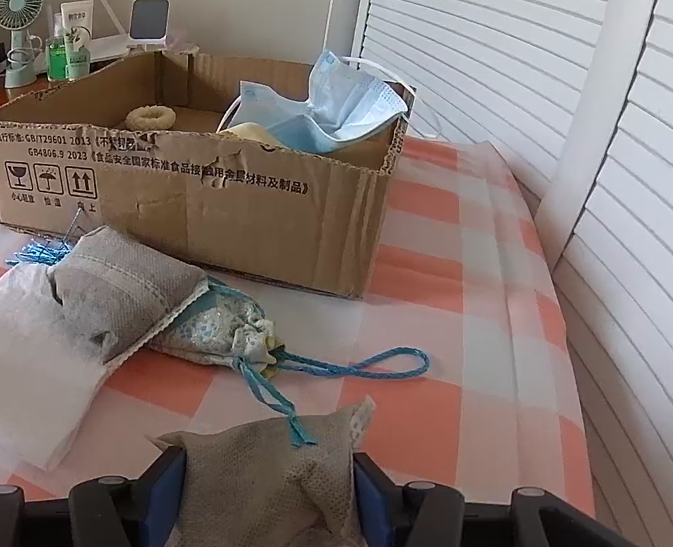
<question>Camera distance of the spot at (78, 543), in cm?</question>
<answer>6.0 centimeters</answer>
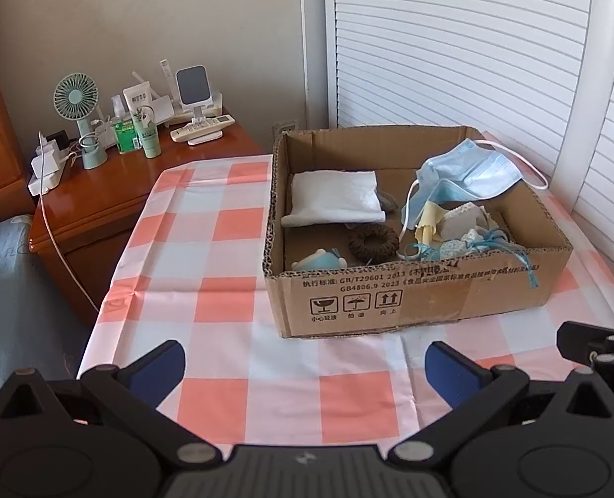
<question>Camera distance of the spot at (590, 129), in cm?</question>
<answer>36.2 centimeters</answer>
